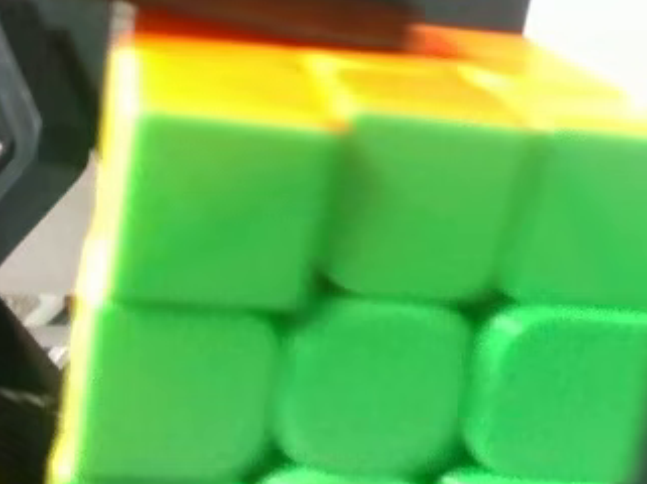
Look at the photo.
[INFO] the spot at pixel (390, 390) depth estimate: 12 cm
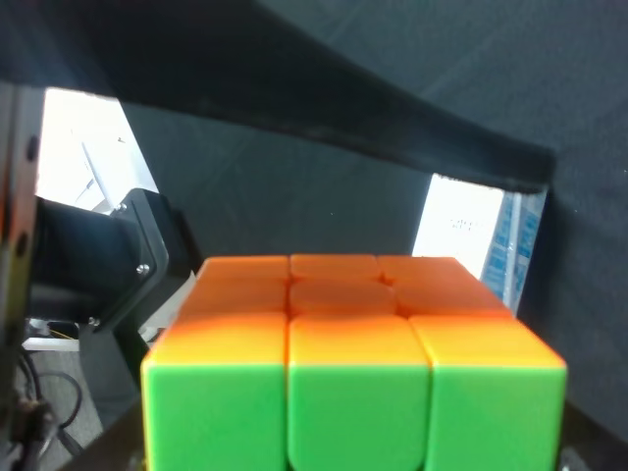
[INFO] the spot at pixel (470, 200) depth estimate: 30 cm
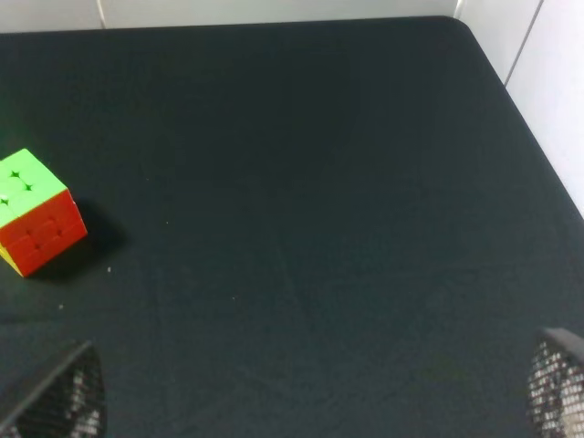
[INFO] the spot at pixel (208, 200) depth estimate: 46 cm
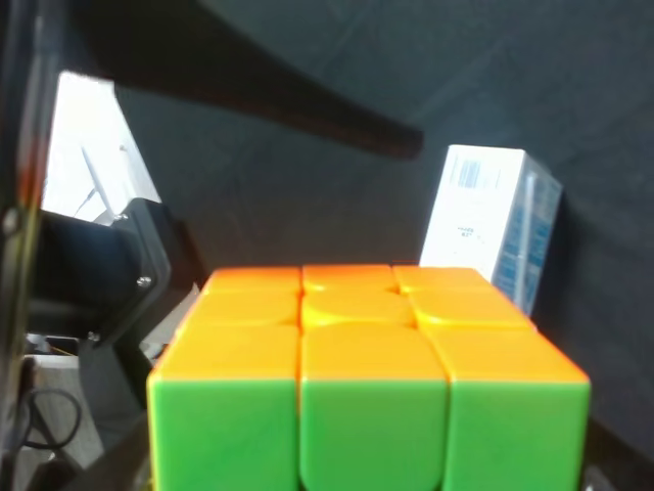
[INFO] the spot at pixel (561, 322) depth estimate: 33 cm
